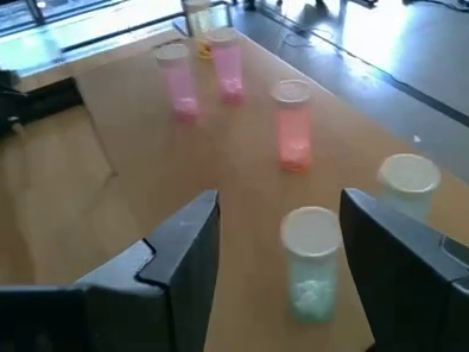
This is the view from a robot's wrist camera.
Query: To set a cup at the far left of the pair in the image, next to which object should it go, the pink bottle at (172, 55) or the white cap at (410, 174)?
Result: the pink bottle
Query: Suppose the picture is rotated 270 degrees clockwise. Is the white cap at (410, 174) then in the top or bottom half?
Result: top
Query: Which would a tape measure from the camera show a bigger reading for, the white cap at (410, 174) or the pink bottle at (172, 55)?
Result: the pink bottle
